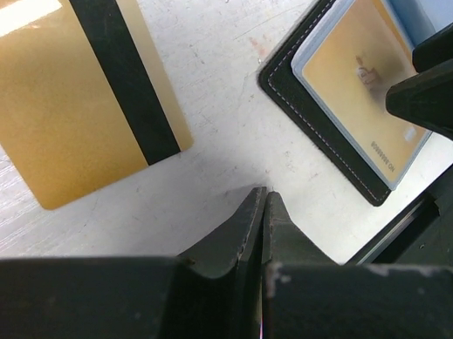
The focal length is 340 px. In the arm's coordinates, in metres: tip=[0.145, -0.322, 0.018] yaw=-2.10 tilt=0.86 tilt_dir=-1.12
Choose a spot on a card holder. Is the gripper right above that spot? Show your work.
Card holder: at (277, 80)
Spot straight below the gripper: (261, 195)
Gap right in the picture: about 0.006 m
Gap up in the picture: about 0.050 m
Picture right, in the arm's axes = (cos(yaw), sin(yaw)) = (cos(-2.10), sin(-2.10)) = (-0.505, -0.863)
Picture up, in the arm's axes = (-sin(yaw), cos(yaw)) = (0.863, -0.505)
Move = gap right * picture right + gap up * picture up = 0.006 * (-0.505, -0.863) + 0.050 * (0.863, -0.505) = (0.040, -0.030) m
New position = tip + move = (0.145, -0.322) + (0.040, -0.030) = (0.185, -0.352) m
Distance to move = sqrt(0.040^2 + (-0.030)^2) = 0.050 m
Lined up (within 0.02 m)? 0.050 >= 0.02, so no
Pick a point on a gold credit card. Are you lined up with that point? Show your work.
Gold credit card: at (92, 115)
Spot straight below the gripper: (261, 195)
Gap right in the picture: about -0.064 m
Gap up in the picture: about 0.038 m
Picture right, in the arm's axes = (cos(yaw), sin(yaw)) = (cos(-2.10), sin(-2.10)) = (-0.505, -0.863)
Picture up, in the arm's axes = (-sin(yaw), cos(yaw)) = (0.863, -0.505)
Move = gap right * picture right + gap up * picture up = -0.064 * (-0.505, -0.863) + 0.038 * (0.863, -0.505) = (0.065, 0.036) m
New position = tip + move = (0.145, -0.322) + (0.065, 0.036) = (0.210, -0.286) m
Distance to move = sqrt(0.065^2 + 0.036^2) = 0.074 m
Lined up (within 0.02 m)? 0.074 >= 0.02, so no
